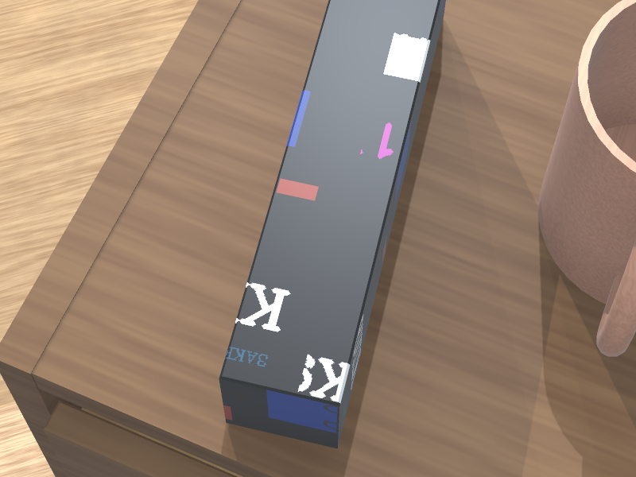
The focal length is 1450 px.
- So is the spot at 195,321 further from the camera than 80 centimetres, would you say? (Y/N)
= N.
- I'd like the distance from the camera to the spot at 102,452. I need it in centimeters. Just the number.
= 50.7
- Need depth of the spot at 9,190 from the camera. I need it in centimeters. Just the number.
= 217.2
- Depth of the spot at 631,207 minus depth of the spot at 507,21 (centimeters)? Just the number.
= -11.4
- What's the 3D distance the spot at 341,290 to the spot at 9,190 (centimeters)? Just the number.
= 176.9
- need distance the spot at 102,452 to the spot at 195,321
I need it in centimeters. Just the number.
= 5.6
